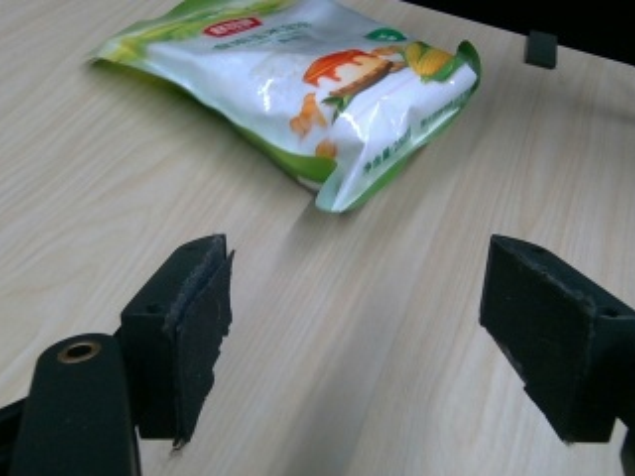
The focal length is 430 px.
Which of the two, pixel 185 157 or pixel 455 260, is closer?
pixel 455 260

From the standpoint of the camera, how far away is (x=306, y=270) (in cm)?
18.9

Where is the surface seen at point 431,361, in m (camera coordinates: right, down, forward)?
(0.045, 0.048, 0.167)

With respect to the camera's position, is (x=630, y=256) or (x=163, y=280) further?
(x=630, y=256)

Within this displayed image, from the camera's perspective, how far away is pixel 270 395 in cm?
15.7

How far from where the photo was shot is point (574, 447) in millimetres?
151

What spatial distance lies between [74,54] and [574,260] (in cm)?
31.3

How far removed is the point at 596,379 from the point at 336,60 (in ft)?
0.587

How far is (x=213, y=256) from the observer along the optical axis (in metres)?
0.089

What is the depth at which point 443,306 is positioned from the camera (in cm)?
18.2

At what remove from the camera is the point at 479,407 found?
15.8 centimetres

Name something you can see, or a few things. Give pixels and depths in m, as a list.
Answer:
- bag (316, 80): 0.198 m

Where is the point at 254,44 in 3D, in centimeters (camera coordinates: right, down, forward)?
(-3.3, -10.3, 22.9)

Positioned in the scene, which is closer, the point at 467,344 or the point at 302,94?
the point at 467,344

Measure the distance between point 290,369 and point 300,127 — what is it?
10.3 centimetres

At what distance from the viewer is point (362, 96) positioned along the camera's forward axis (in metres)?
0.190

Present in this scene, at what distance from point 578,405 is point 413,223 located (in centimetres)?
14.1

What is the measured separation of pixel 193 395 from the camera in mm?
75
